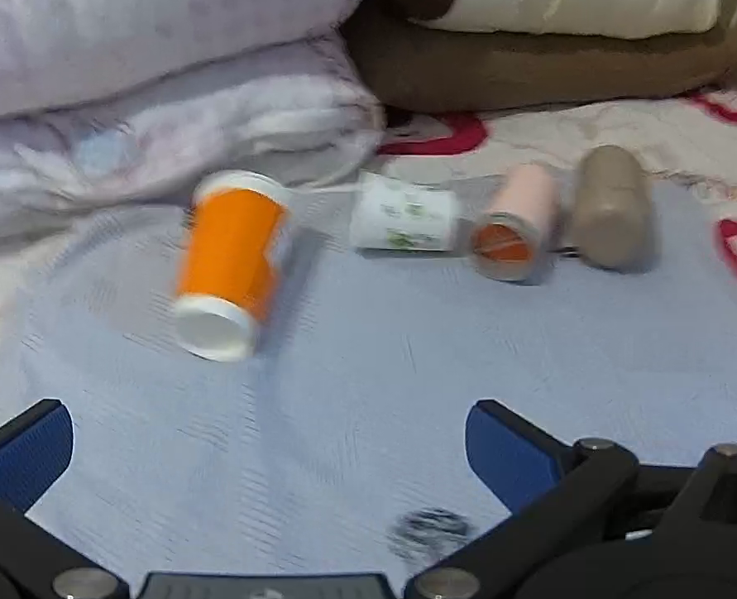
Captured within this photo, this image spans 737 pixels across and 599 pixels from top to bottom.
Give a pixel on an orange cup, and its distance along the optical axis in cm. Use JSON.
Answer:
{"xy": [231, 263], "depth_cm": 43.5}

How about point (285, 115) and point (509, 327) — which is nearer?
point (509, 327)

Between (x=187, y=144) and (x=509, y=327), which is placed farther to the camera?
(x=187, y=144)

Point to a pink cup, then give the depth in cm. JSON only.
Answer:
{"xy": [516, 222], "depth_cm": 48.8}

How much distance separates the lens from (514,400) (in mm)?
437

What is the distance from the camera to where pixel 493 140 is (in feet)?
2.339

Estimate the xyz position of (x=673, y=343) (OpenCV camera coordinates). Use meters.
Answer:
(0.262, 0.040, 0.480)

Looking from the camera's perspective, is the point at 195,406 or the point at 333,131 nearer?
the point at 195,406

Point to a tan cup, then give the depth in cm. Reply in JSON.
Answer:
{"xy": [613, 218], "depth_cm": 49.8}

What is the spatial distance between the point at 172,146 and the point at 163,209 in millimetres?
64

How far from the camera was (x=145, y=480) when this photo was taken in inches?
14.57

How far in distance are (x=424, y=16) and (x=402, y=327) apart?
379 millimetres

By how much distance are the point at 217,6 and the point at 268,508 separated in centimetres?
38.8

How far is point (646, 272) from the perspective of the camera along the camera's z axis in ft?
1.771

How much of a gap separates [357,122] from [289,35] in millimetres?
111

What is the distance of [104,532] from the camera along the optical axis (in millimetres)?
340

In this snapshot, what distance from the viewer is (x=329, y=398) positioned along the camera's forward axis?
43.0 cm

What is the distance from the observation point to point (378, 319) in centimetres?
48.5

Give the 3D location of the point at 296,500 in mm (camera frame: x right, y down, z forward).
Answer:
(-42, 126, 372)

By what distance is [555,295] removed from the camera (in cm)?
51.4

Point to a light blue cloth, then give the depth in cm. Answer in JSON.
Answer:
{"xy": [338, 414], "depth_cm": 42.0}
